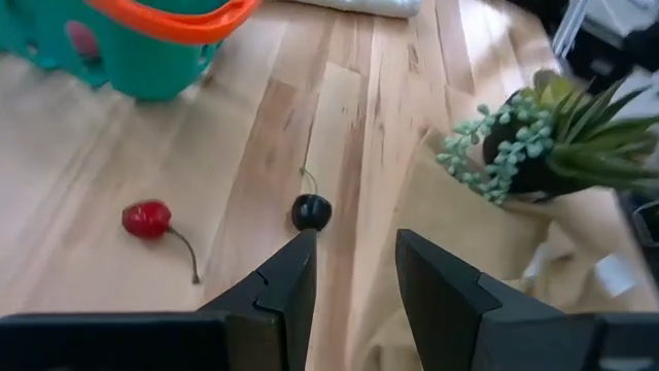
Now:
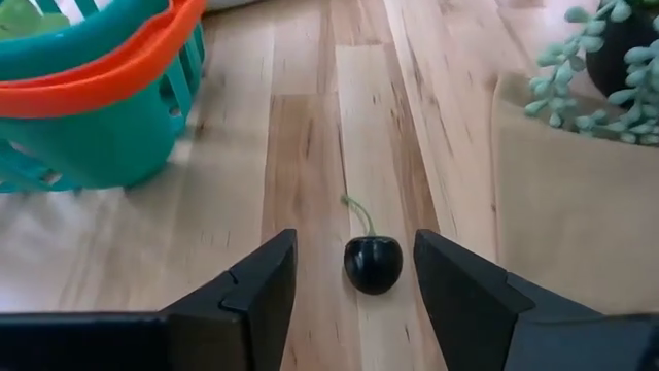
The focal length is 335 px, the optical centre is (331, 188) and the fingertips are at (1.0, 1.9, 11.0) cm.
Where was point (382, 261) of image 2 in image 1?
[319, 212]
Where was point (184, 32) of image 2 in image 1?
[248, 15]
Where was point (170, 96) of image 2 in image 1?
[205, 49]
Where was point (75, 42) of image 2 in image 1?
out of view
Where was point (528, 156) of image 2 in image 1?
[428, 186]
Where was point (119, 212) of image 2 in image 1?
[129, 117]
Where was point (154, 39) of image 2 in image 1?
[232, 15]
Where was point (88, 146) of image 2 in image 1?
[143, 60]
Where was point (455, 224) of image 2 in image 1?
[369, 212]
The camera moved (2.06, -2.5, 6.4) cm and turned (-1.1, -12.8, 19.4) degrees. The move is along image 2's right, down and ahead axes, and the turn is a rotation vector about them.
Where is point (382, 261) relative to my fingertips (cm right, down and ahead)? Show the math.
Match in image 1: (319, 212)
Lens distortion: small
Without the rotation = (319, 212) rotated by (1.1, 12.8, -19.4) degrees = (401, 196)
Disparity in y = 196 − 261 = -65 px
Pixels from centre = 196 − 188 = 8 px
Depth = (focal length × move down − pixels from centre × move ahead) ÷ disparity = (335 × (-2.5) − 8 × 6.4) ÷ (-65) = (-837.5 − 51.2) ÷ (-65) = -888.7 ÷ (-65) = 13.7 cm
Right of the camera = (x − centre x) × depth ÷ focal length = (382 − 331) × 13.7 ÷ 335 = 2.1 cm
Down from the camera = (y − centre y) × depth ÷ focal length = (261 − 188) × 13.7 ÷ 335 = 3.0 cm
Offset = (right, down, depth) − fingertips = (2.1, 3.0, 13.7) − (1.0, 1.9, 11.0) = (1.1, 1.1, 2.7) cm
Would the fingertips close on that exact spot? no
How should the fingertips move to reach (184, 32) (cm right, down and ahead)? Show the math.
Match in image 1: (248, 15)
Lens distortion: small
Without the rotation = (248, 15) rotated by (1.1, 12.8, -19.4) degrees = (271, 39)
Disparity in x = 271 − 184 = 87 px
Pixels from centre = 271 − 331 = -60 px
Depth = (focal length × move right − pixels from centre × move ahead) ÷ disparity = (335 × 2.06 − (-60) × 6.4) ÷ 87 = (690.1 − (-384)) ÷ 87 = 1074.1 ÷ 87 = 12.3 cm
Right of the camera = (x − centre x) × depth ÷ focal length = (184 − 331) × 12.3 ÷ 335 = -5.4 cm
Down from the camera = (y − centre y) × depth ÷ focal length = (32 − 188) × 12.3 ÷ 335 = -5.7 cm
Offset = (right, down, depth) − fingertips = (-5.4, -5.7, 12.3) − (1.0, 1.9, 11.0) = (-6.4, -7.6, 1.3) cm
Would the fingertips close on that exact spot? no
